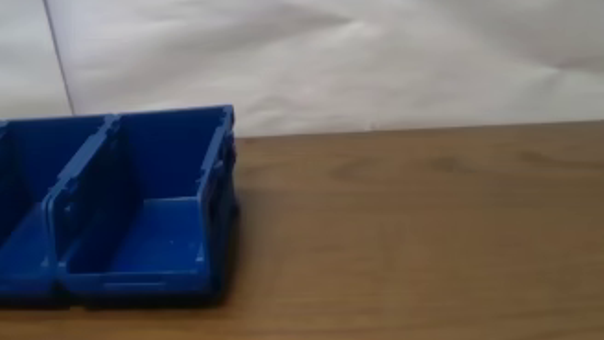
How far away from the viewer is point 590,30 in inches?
22.02

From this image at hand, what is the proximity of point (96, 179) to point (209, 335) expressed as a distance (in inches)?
5.38

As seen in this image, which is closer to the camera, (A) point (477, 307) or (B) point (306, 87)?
(A) point (477, 307)

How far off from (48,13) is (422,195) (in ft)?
1.23

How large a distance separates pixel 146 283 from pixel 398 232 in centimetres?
19.1

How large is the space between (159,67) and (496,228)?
332 millimetres

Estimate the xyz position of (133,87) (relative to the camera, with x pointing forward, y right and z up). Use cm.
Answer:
(58.0, -16.4, 8.0)

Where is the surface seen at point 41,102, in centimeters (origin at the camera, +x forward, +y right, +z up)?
(59.2, -26.3, 6.9)

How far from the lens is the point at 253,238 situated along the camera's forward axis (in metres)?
0.46

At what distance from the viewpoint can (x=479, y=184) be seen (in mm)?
511

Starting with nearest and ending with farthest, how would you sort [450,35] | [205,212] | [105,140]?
[205,212]
[105,140]
[450,35]

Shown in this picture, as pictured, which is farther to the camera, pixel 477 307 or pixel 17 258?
pixel 17 258

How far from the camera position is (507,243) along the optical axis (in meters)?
0.43

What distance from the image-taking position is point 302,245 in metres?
0.44

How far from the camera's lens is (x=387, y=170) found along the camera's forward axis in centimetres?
54.4

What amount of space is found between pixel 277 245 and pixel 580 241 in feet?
0.69

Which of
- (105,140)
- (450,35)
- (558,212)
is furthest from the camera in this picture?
(450,35)

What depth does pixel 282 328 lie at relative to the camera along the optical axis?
14.28 inches

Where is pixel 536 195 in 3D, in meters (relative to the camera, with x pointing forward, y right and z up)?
(0.491, 0.182, -0.021)

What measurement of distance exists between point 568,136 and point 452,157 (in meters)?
0.11

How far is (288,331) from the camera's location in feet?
1.18

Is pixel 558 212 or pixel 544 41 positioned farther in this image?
pixel 544 41

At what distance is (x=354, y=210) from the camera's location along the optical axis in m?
0.48
